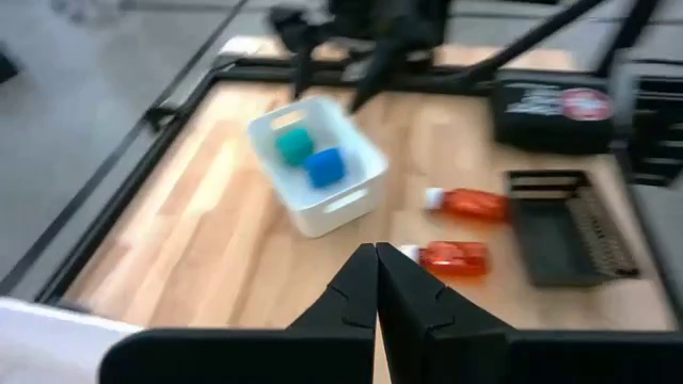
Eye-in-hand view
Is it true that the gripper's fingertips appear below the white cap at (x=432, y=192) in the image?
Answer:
Yes
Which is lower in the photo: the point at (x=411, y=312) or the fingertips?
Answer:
The point at (x=411, y=312)
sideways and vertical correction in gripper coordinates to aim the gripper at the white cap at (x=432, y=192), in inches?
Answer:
Right: 4.8 in, down: 4.7 in
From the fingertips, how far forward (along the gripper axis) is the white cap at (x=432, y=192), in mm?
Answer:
397 mm
